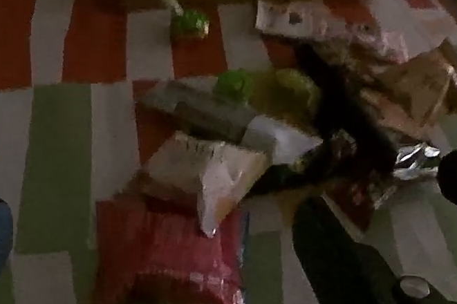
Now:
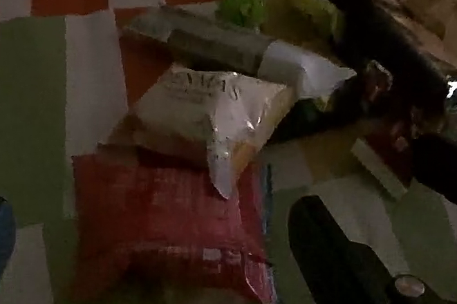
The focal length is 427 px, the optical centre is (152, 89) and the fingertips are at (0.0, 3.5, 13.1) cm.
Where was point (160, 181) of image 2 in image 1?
[161, 222]
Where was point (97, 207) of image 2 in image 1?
[113, 241]
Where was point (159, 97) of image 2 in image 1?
[164, 158]
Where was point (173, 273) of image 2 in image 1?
[165, 292]
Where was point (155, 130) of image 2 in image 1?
[160, 184]
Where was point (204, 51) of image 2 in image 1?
[201, 122]
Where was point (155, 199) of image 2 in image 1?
[156, 236]
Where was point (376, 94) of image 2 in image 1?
[339, 159]
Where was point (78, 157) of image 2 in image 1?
[100, 202]
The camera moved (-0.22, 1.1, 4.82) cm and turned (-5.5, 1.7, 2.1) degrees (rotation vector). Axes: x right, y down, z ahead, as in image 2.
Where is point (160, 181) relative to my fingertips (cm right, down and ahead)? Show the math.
Same point in image 1: (161, 222)
Lens distortion: small
Without the rotation = (161, 222) rotated by (5.5, -1.7, -2.1) degrees = (152, 178)
Parallax in x = 152 - 160 = -8 px, too small to triangulate
Depth ~ 13.5 cm
Right of the camera = (x - centre x) * depth / focal length = (160 - 152) * 13.5 / 427 = 0.3 cm
Down from the camera = (y - centre y) * depth / focal length = (181 - 89) * 13.5 / 427 = 2.9 cm
From the fingertips = (right, down, depth) - fingertips = (0.3, 2.9, 13.5) - (0.0, 3.5, 13.1) = (0.3, -0.6, 0.4) cm
Between the fingers? maybe
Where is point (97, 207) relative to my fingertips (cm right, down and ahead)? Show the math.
Same point in image 1: (113, 241)
Lens distortion: small
Without the rotation = (113, 241) rotated by (5.5, -1.7, -2.1) degrees = (106, 198)
Parallax in x = 106 - 97 = 9 px, too small to triangulate
Depth ~ 13.8 cm
Right of the camera = (x - centre x) * depth / focal length = (97 - 152) * 13.8 / 427 = -1.8 cm
Down from the camera = (y - centre y) * depth / focal length = (207 - 89) * 13.8 / 427 = 3.8 cm
From the fingertips = (right, down, depth) - fingertips = (-1.8, 3.8, 13.8) - (0.0, 3.5, 13.1) = (-1.8, 0.3, 0.7) cm
Between the fingers? maybe
